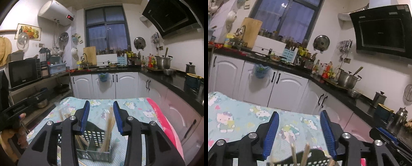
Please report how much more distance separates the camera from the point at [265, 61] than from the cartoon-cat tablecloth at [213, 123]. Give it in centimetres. 90 cm.
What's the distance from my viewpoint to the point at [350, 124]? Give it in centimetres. 71 cm.
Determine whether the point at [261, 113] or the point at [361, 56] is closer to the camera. The point at [261, 113].
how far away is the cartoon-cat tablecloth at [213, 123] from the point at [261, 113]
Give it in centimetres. 25 cm.
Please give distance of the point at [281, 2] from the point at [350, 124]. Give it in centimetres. 213 cm.
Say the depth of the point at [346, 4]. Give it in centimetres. 191 cm.
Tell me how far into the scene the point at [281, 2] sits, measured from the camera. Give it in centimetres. 162 cm.
